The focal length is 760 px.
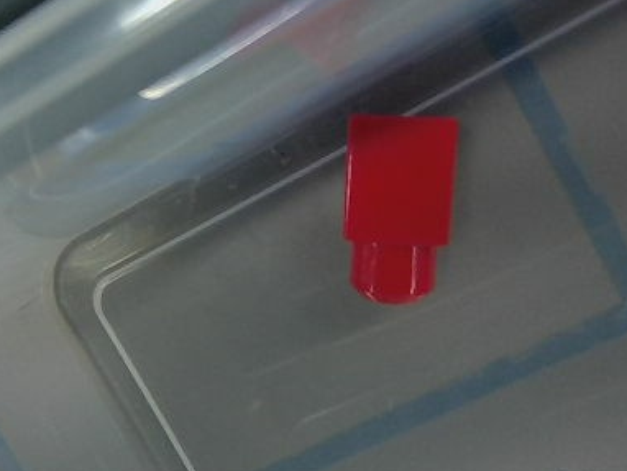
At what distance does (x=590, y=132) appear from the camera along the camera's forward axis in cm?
24.9

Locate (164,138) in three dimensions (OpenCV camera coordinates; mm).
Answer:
(-33, -21, 165)

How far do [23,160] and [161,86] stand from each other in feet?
0.080

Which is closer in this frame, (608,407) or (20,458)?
(608,407)

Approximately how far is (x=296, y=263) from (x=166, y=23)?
17.6 cm

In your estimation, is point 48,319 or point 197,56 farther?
point 48,319

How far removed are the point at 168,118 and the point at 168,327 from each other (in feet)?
0.475

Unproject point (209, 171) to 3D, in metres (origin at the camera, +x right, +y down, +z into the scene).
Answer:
(-0.036, -0.022, 0.261)

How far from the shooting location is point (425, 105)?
25.2 centimetres

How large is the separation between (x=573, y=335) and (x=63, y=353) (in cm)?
18.0

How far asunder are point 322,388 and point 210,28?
19.1 cm

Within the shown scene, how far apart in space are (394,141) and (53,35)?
5.52 inches

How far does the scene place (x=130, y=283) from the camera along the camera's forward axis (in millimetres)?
270

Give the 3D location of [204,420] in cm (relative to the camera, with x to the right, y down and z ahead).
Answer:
(-4.0, 6.8, 27.8)

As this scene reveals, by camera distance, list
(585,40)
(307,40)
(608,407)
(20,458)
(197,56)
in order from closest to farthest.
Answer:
(197,56) → (307,40) → (585,40) → (608,407) → (20,458)

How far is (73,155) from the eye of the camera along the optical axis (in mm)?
130

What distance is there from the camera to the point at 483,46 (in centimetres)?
24.7

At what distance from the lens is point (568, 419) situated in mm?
267

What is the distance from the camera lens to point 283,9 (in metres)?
0.107

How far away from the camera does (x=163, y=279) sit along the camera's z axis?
26.9 cm

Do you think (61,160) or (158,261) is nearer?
(61,160)

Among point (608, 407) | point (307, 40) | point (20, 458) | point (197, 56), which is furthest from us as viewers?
point (20, 458)

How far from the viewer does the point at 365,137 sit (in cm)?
21.9
